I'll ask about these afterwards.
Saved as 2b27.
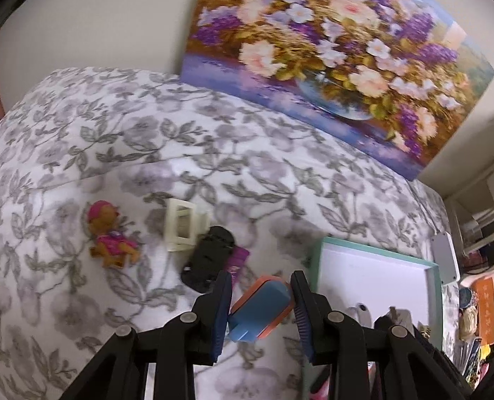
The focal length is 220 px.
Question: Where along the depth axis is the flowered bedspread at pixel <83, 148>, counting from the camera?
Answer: Estimated at 26.7 cm.

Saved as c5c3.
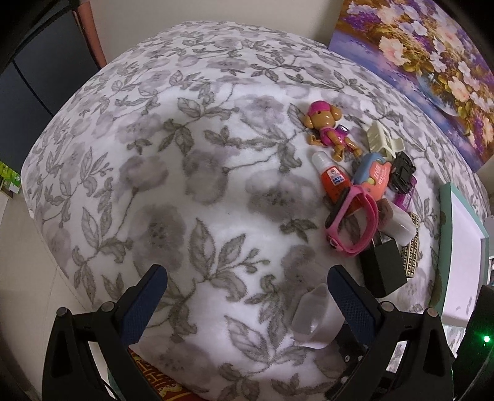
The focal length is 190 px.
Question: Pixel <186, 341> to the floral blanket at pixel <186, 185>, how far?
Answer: roughly 15.3 cm

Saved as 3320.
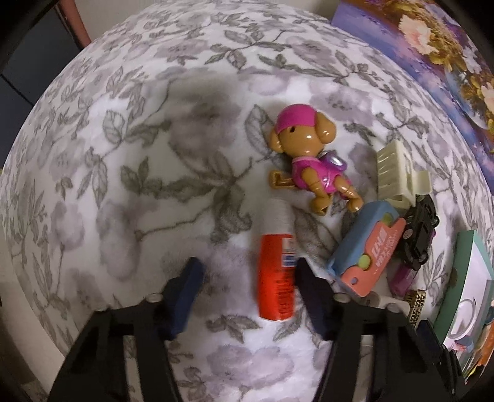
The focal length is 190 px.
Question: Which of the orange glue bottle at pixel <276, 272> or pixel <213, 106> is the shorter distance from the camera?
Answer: That would be the orange glue bottle at pixel <276, 272>.

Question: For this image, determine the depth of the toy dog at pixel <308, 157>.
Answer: 11.3 cm or so.

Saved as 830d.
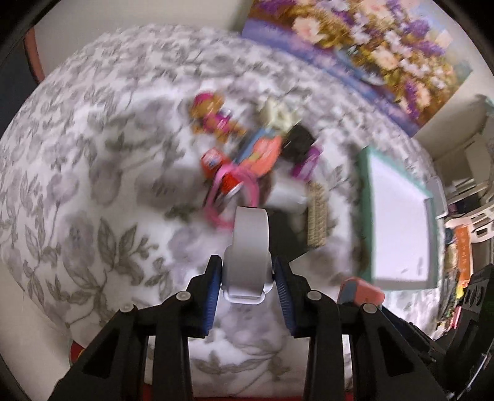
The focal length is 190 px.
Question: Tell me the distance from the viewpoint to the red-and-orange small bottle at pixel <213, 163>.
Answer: 19.6 cm from the camera.

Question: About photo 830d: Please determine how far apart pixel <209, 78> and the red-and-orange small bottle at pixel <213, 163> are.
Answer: 18.7 cm or so.

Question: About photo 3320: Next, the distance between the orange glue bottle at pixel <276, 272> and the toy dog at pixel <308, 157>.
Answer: I'd say 7.3 cm.

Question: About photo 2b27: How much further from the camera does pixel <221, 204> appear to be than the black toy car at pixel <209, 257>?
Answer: Close to 6.1 cm.

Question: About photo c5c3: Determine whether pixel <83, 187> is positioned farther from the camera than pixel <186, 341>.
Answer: Yep

